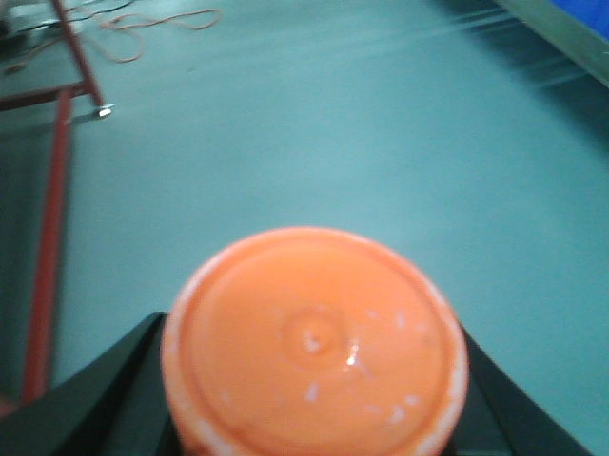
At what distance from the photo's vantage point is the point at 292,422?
8.9 centimetres

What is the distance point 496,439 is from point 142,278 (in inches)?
53.48

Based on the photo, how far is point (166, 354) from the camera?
3.86 inches

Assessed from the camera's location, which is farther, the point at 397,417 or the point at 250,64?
the point at 250,64

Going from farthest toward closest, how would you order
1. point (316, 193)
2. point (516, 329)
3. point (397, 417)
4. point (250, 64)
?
point (250, 64), point (316, 193), point (516, 329), point (397, 417)

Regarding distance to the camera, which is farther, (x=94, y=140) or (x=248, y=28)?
(x=248, y=28)

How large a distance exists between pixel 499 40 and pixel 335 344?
7.140ft

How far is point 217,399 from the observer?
0.301ft

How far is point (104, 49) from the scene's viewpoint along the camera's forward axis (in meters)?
2.214

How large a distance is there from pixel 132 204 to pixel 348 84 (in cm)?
94.9

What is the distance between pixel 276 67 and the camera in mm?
1991

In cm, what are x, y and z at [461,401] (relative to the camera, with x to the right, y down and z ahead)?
(3.4, 3.9, 9.6)

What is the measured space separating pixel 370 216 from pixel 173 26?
1.502m

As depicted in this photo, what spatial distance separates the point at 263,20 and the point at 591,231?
1.658 meters

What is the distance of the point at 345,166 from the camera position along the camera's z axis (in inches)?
62.05

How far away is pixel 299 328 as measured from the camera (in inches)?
4.03

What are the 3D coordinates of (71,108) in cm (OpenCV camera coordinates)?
(-90.0, -40.1, 192.3)

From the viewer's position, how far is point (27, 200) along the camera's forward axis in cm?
159.3

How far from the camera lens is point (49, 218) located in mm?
1449

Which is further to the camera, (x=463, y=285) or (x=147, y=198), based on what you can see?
(x=147, y=198)

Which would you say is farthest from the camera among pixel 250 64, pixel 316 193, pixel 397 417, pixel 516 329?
pixel 250 64

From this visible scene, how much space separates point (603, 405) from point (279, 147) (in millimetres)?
1162

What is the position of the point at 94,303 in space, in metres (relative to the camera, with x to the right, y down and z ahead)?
(-0.552, 0.269, 1.314)
